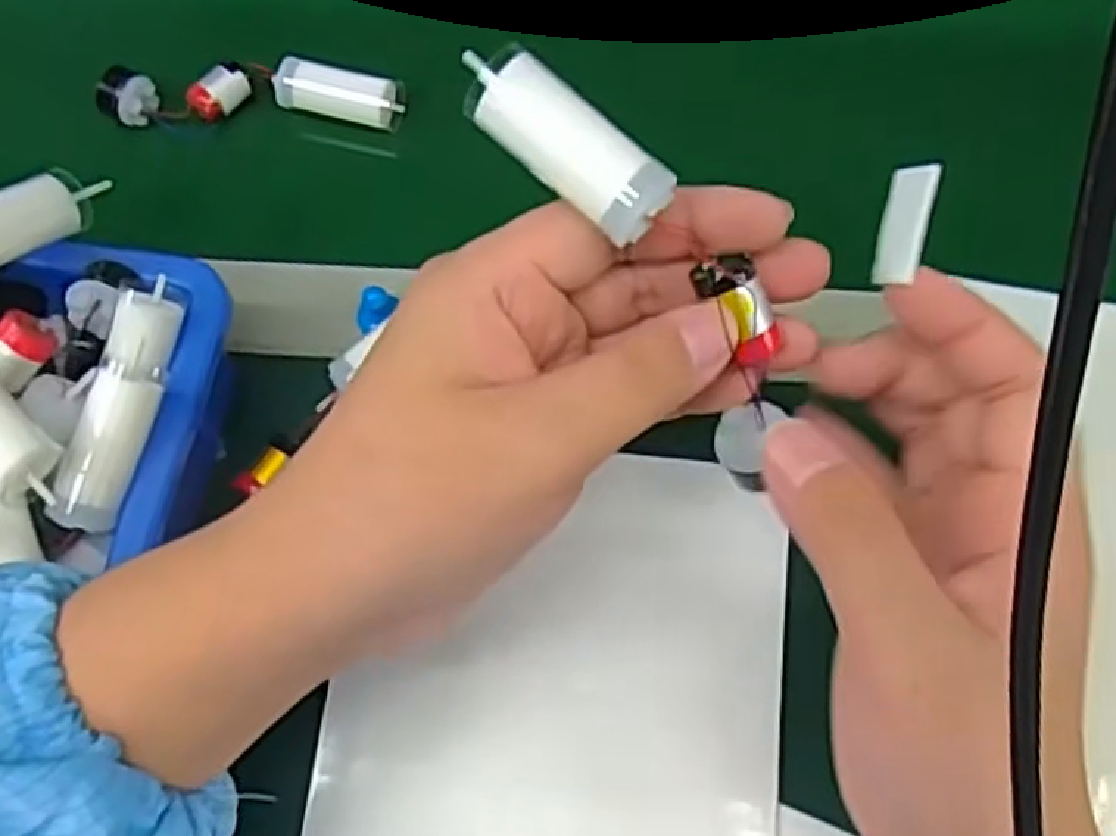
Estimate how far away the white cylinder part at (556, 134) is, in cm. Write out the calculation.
Edge pixels: (462, 52), (654, 217)
True size ≈ 5.9 cm
Size in pixels = √((654 − 462)² + (217 − 52)²) = 253 px
Focal length ≈ 1040 px
Depth = focal length × true size ÷ size in pixels = 1040 × 5.9 ÷ 253 = 24.3 cm
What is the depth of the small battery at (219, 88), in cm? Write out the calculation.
Edge pixels: (191, 113), (245, 70)
True size ≈ 3.0 cm
Size in pixels = √((245 − 191)² + (113 − 70)²) = 69 px
Depth = focal length × true size ÷ size in pixels = 1040 × 3.0 ÷ 69 = 45.2 cm
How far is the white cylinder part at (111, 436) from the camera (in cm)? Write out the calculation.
Edge pixels: (131, 377), (71, 529)
True size ≈ 5.0 cm
Size in pixels = √((131 − 71)² + (529 − 377)²) = 163 px
Depth = focal length × true size ÷ size in pixels = 1040 × 5.0 ÷ 163 = 31.9 cm
